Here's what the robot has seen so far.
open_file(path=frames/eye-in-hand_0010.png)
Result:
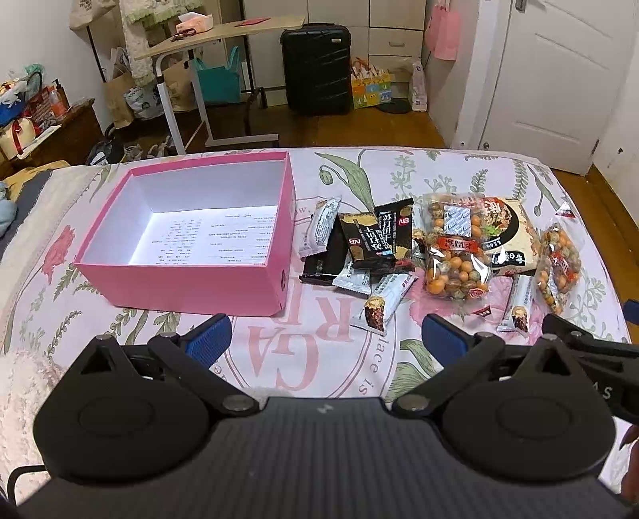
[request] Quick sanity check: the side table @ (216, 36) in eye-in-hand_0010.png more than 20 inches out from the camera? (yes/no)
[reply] Yes
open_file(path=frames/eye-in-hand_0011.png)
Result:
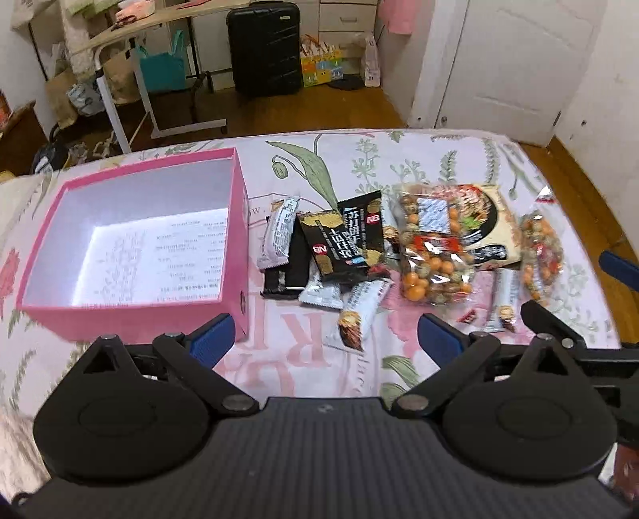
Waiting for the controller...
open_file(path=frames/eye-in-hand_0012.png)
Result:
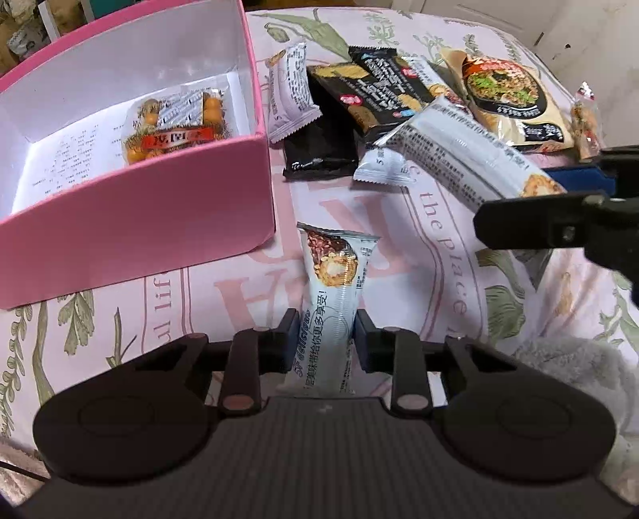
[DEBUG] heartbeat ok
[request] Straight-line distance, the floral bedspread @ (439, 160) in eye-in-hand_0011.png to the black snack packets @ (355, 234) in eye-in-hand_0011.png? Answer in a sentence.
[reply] The floral bedspread @ (439, 160) in eye-in-hand_0011.png and the black snack packets @ (355, 234) in eye-in-hand_0011.png are 10.5 inches apart.
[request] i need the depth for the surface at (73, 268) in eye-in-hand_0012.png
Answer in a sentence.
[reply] The z-distance from the camera to the surface at (73, 268) in eye-in-hand_0012.png is 5.4 inches.
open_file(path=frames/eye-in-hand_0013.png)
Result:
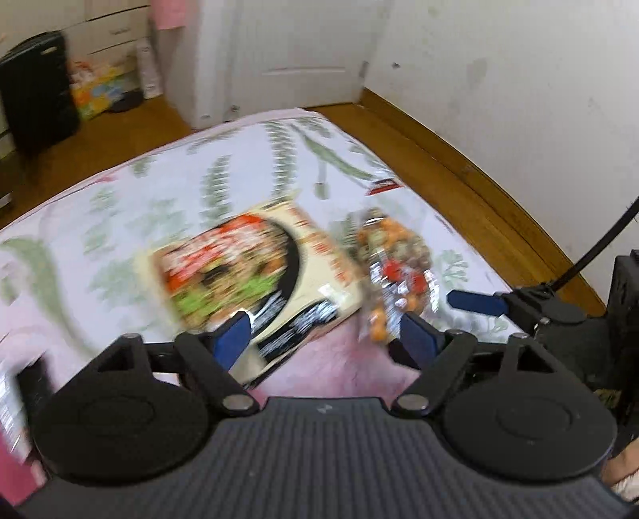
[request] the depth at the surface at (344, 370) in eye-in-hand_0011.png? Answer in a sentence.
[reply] By my estimate, the surface at (344, 370) in eye-in-hand_0011.png is 11.4 inches from the camera.
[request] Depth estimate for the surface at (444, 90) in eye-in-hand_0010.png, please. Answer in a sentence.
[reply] The surface at (444, 90) in eye-in-hand_0010.png has a depth from the camera of 52.3 inches.
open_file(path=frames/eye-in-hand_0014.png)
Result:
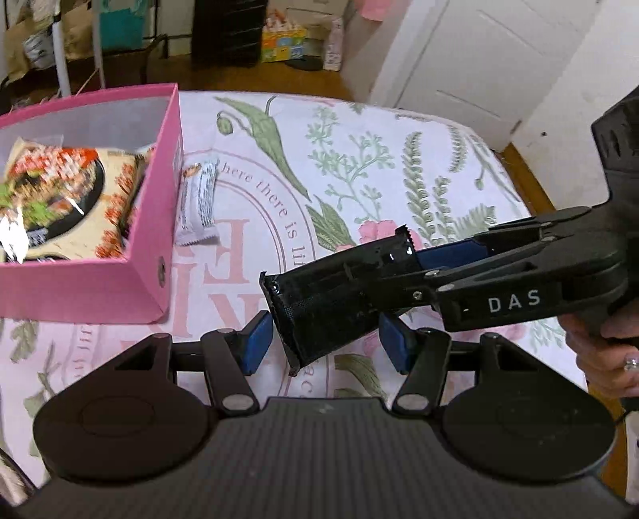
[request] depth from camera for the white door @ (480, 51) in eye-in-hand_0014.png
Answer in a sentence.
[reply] The camera sees the white door @ (480, 51) in eye-in-hand_0014.png at a depth of 40.0 inches.
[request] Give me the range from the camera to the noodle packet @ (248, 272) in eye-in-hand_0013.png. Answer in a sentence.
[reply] The noodle packet @ (248, 272) in eye-in-hand_0013.png is at a depth of 9.4 inches.
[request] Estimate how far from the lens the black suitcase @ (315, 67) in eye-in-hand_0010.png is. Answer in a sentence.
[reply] The black suitcase @ (315, 67) in eye-in-hand_0010.png appears at a camera distance of 54.0 inches.
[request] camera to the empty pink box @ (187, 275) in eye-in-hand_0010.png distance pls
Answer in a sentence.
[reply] From the lens, the empty pink box @ (187, 275) in eye-in-hand_0010.png is about 11.8 inches away.
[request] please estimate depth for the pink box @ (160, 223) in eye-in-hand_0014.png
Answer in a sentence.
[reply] The pink box @ (160, 223) in eye-in-hand_0014.png is at a depth of 8.4 inches.
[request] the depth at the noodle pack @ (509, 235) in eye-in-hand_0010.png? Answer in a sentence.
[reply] The distance from the camera to the noodle pack @ (509, 235) in eye-in-hand_0010.png comes out to 14.9 inches.
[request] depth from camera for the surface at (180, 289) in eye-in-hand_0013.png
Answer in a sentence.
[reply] By my estimate, the surface at (180, 289) in eye-in-hand_0013.png is 8.6 inches from the camera.
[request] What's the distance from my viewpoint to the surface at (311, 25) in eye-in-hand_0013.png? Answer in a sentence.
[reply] The z-distance from the camera to the surface at (311, 25) in eye-in-hand_0013.png is 41.3 inches.
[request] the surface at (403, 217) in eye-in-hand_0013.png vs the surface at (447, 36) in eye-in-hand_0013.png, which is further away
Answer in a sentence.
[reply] Comparing the surface at (447, 36) in eye-in-hand_0013.png and the surface at (403, 217) in eye-in-hand_0013.png, the more distant object is the surface at (447, 36) in eye-in-hand_0013.png.
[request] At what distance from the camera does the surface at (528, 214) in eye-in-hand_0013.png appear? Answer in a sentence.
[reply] The surface at (528, 214) in eye-in-hand_0013.png is at a depth of 47.1 inches.
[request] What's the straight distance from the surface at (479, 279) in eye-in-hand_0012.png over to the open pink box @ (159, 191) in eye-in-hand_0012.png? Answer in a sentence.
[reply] The straight-line distance between the surface at (479, 279) in eye-in-hand_0012.png and the open pink box @ (159, 191) in eye-in-hand_0012.png is 8.1 inches.
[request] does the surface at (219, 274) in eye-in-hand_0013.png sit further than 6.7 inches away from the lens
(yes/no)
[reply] Yes
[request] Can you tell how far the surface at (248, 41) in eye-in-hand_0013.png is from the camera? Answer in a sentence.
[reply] The surface at (248, 41) in eye-in-hand_0013.png lies at roughly 37.4 inches from the camera.
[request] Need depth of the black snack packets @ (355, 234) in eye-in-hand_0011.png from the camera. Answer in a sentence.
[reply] Looking through the camera, the black snack packets @ (355, 234) in eye-in-hand_0011.png is about 14.4 inches away.
